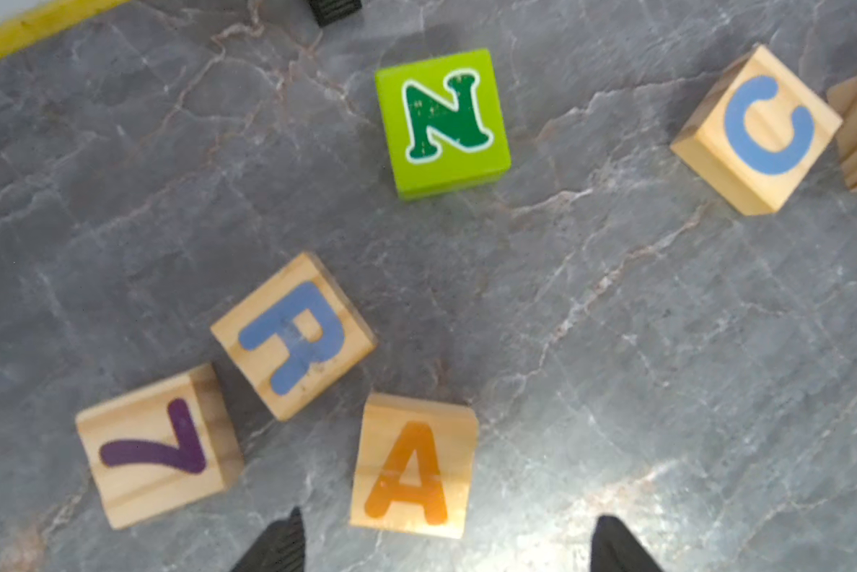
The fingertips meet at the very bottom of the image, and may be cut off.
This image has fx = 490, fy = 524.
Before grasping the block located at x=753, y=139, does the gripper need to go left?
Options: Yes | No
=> No
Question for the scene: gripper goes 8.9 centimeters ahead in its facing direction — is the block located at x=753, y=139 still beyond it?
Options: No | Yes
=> No
